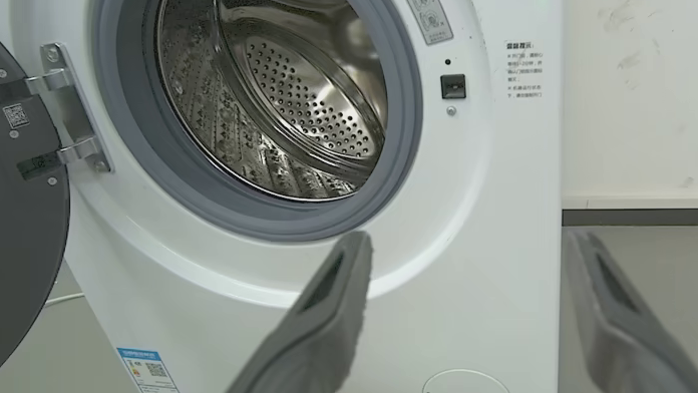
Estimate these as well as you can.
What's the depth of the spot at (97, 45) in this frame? Somewhere near 55.4 centimeters.
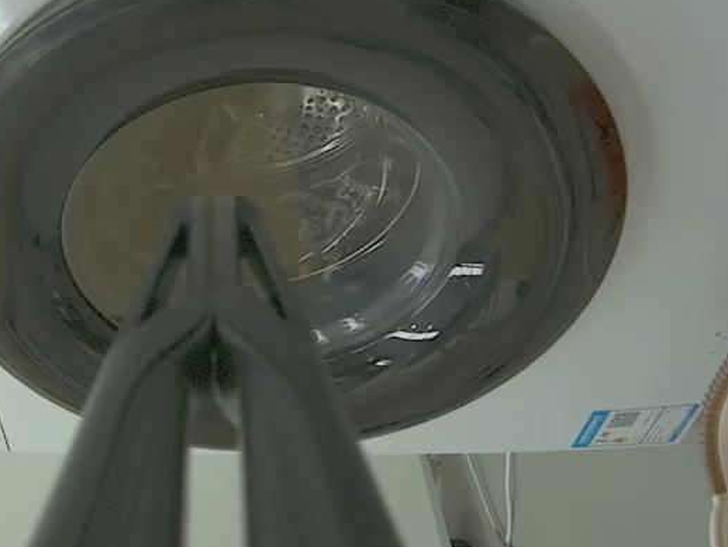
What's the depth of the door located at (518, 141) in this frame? Somewhere near 46.4 centimeters.
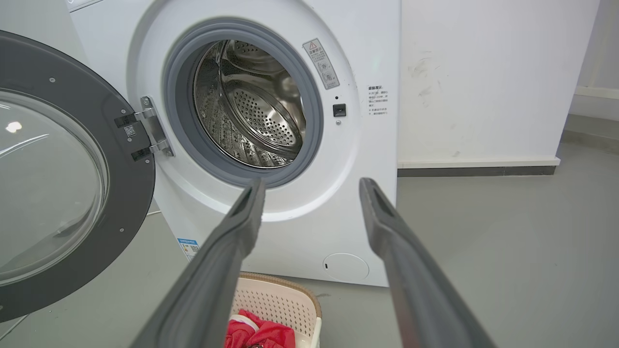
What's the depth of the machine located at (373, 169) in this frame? Somewhere near 43.9 centimeters.
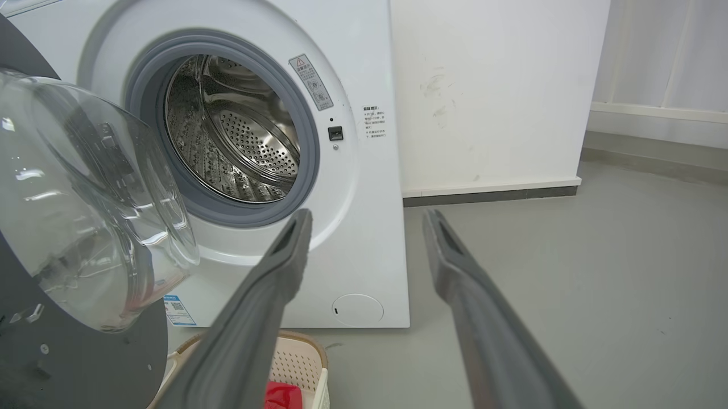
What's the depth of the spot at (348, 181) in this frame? Somewhere near 47.9 centimeters.
